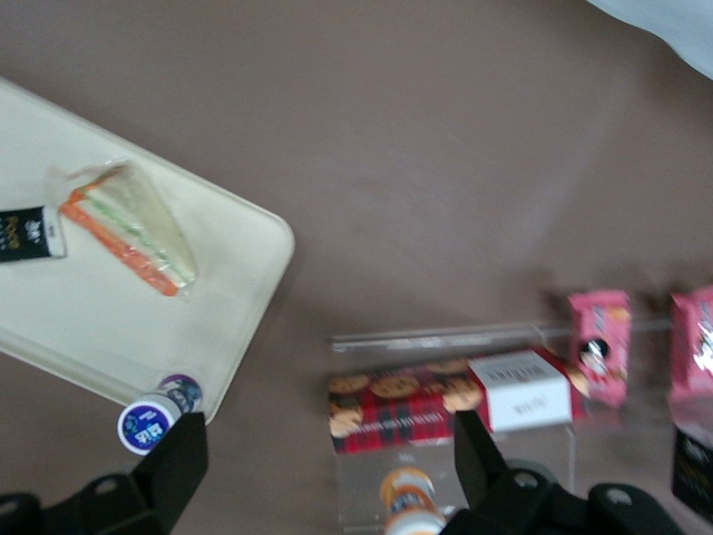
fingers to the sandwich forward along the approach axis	9.8 inches
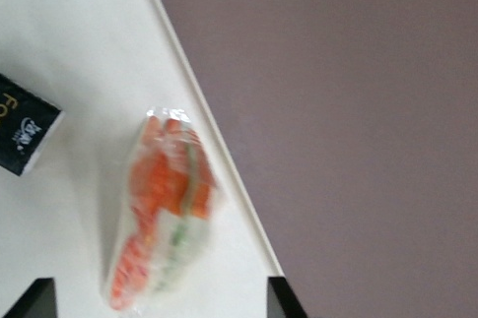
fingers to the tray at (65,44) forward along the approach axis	5.7 inches
